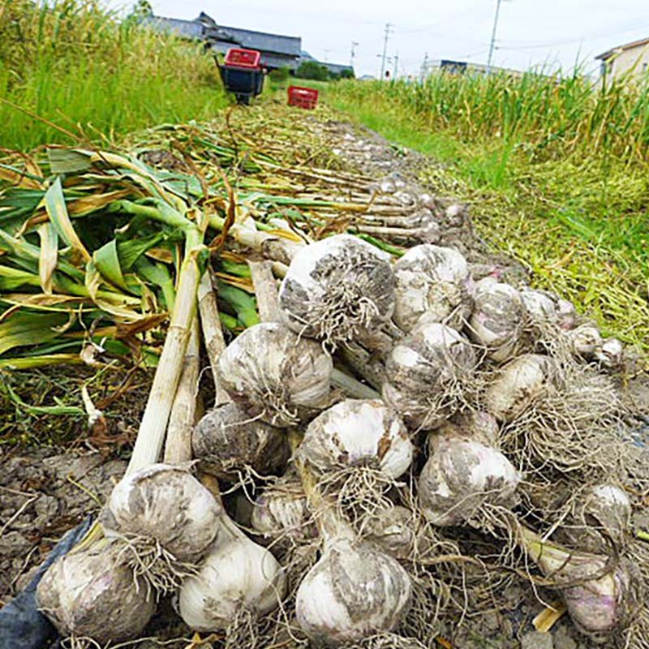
- closer: the spot at pixel (19, 466) or the purple-tinged garlic bulb near (95, 595): purple-tinged garlic bulb near (95, 595)
- the garlic stem near (184, 405) vs the garlic bulb near (165, 510) farther: garlic stem
- camera-to-spot at pixel (359, 303) distance (cm): 56.1
- the garlic stem near (184, 405) / the purple-tinged garlic bulb near (95, 595) distance (cm): 15.7
- the spot at pixel (126, 539) z-depth (cm): 50.7
- the spot at pixel (204, 440) depth from viewpoint (cm): 58.0
- point-to-point distance the garlic bulb near (165, 510)–the spot at pixel (359, 303) (cm): 17.1
